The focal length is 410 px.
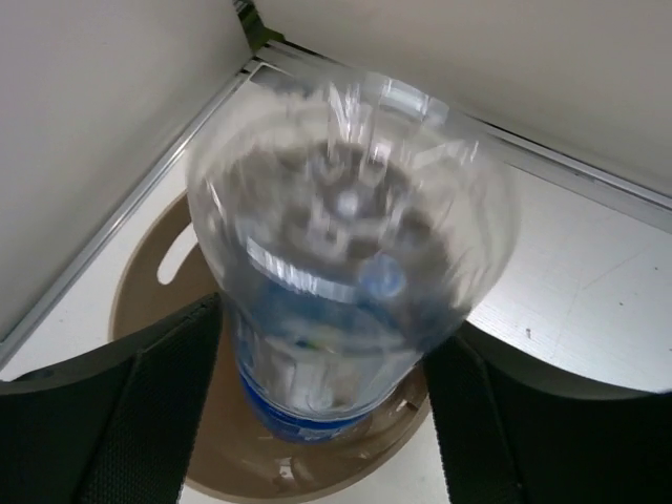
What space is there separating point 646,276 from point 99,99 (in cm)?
67.2

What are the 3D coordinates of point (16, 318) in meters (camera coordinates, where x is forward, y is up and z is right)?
(0.601, -0.089, -0.473)

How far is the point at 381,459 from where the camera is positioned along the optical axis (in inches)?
7.32

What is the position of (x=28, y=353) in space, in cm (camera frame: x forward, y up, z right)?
(52.3, -12.2, -39.6)

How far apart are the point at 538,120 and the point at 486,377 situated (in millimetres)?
474

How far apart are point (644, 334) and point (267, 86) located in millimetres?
571

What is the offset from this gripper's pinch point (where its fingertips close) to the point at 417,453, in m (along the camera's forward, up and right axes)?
(0.246, -0.172, 0.085)

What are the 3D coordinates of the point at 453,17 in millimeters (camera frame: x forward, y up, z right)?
(426, 252, 122)

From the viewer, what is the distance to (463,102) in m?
0.518

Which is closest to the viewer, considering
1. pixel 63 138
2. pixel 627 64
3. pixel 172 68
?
pixel 627 64

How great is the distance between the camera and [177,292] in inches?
11.01

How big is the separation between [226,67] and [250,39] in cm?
6.2

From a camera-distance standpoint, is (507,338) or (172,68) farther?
(172,68)

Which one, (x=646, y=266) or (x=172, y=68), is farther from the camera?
(x=172, y=68)

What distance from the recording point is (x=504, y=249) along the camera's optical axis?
44.7cm

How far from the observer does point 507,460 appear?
0.072 meters

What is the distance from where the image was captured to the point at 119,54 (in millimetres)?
520

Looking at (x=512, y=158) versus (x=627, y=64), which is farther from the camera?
(x=512, y=158)

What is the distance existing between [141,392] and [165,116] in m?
0.630

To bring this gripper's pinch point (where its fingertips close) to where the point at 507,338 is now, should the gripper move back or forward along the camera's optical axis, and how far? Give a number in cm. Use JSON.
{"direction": "forward", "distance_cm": 26.7}

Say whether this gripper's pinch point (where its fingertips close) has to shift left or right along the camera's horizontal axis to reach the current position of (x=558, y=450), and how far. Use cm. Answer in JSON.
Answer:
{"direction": "right", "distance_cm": 3.7}

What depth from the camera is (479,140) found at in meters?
0.508

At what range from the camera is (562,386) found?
6.9 centimetres

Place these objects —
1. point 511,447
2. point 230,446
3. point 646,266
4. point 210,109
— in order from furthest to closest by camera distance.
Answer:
point 210,109
point 646,266
point 230,446
point 511,447

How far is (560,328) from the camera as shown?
16.14 inches

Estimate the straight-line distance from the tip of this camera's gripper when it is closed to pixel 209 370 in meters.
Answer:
0.044

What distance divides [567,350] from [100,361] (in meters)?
0.425
